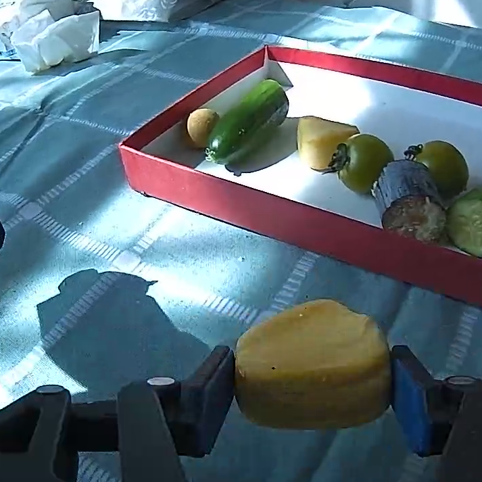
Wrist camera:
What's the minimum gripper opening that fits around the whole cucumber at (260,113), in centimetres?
approximately 3.1 cm

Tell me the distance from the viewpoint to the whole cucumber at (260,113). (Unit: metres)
approximately 0.325 m

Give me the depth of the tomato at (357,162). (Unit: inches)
approximately 11.2 in

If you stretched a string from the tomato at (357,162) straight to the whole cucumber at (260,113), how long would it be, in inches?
approximately 3.2 in

